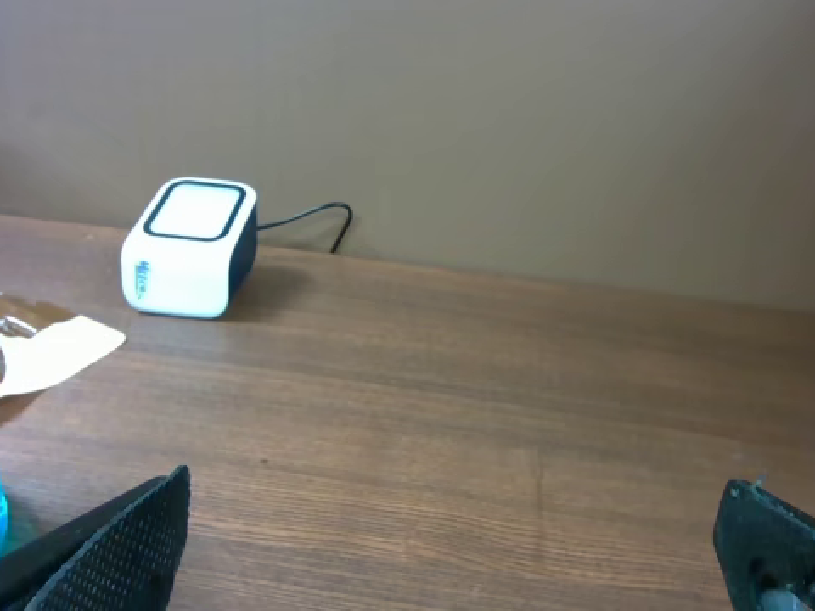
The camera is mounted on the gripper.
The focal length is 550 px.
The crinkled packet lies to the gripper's left.
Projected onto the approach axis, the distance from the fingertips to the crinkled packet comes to 10.5 inches.
